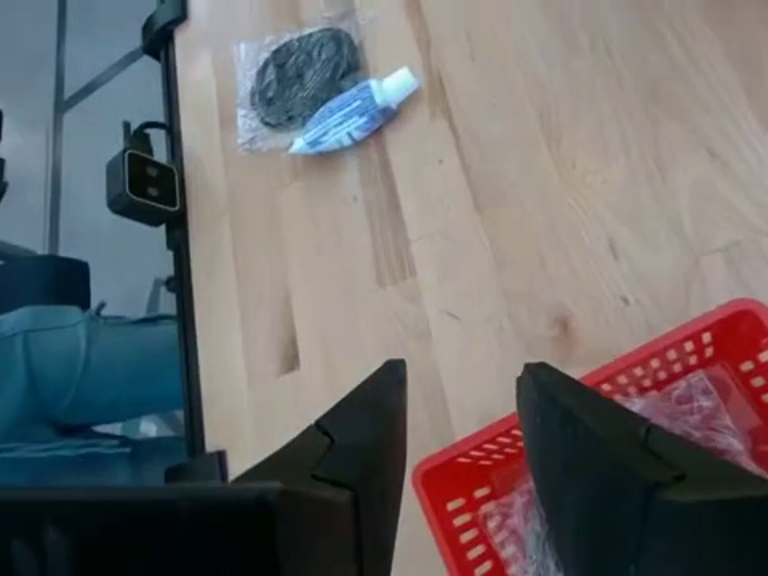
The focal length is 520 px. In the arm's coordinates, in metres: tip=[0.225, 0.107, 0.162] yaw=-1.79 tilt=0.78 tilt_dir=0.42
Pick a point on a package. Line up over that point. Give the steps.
Package: at (300, 66)
Where the gripper would land: (607, 402)
Error right in the image ≈ -0.192 m
Error up in the image ≈ 0.242 m
Image right, in the arm's axes = (cos(yaw), sin(yaw)) = (cos(-1.79), sin(-1.79)) = (-0.217, -0.976)
Image up, in the arm's axes = (-sin(yaw), cos(yaw)) = (0.976, -0.217)
Move = error right * image right + error up * image up = -0.192 * (-0.217, -0.976) + 0.242 * (0.976, -0.217) = (0.278, 0.135) m
New position = tip + move = (0.225, 0.107) + (0.278, 0.135) = (0.503, 0.242) m
Distance to move = sqrt(0.278^2 + 0.135^2) = 0.309 m
Already lined up (within 0.02 m)? 0.309 >= 0.02, so no
